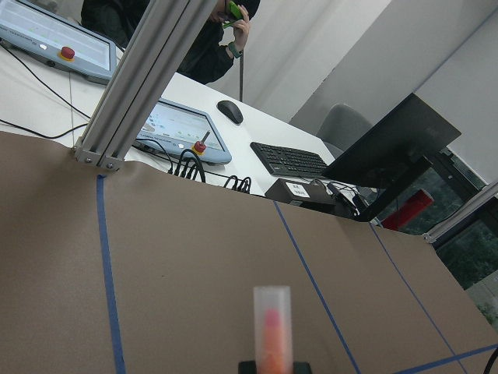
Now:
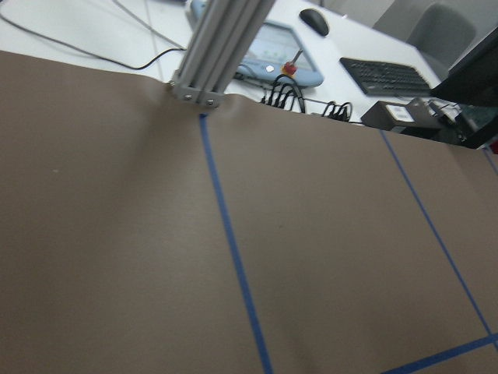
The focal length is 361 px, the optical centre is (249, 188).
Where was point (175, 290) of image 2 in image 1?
[43, 326]
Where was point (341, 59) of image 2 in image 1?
[251, 143]
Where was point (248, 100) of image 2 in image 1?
[151, 168]
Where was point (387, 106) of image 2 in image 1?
[286, 183]
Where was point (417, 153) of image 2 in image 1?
[306, 221]
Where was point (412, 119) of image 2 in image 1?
[307, 195]
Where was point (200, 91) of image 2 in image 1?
[100, 155]
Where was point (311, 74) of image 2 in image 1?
[220, 153]
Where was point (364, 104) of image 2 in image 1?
[269, 182]
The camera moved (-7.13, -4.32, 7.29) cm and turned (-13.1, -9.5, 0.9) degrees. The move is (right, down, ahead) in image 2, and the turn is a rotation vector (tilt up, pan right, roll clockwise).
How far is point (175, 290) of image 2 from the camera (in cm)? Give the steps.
Match in image 1: (43, 326)
Lens distortion: small
Corrected for the turn = (43, 326) rotated by (13.1, 9.5, -0.9) degrees = (126, 233)
Parallax in y = 233 - 290 = -57 px
Pixels from centre = 233 - 188 = 45 px
Depth = (focal length * move down - pixels from centre * move ahead) / parallax = (361 * (-4.32) - 45 * 7.29) / (-57) = (-1559.52 - 328.05) / (-57) = -1887.57 / (-57) = 33.1 cm
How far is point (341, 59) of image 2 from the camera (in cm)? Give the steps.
Match in image 1: (251, 143)
Lens distortion: small
Corrected for the turn = (251, 143) rotated by (13.1, 9.5, -0.9) degrees = (312, 53)
Parallax in x = 312 - 341 = -29 px
Pixels from centre = 312 - 249 = 63 px
Depth = (focal length * move right - pixels from centre * move ahead) / parallax = (361 * (-7.13) - 63 * 7.29) / (-29) = (-2573.93 - 459.27) / (-29) = -3033.2 / (-29) = 104.6 cm
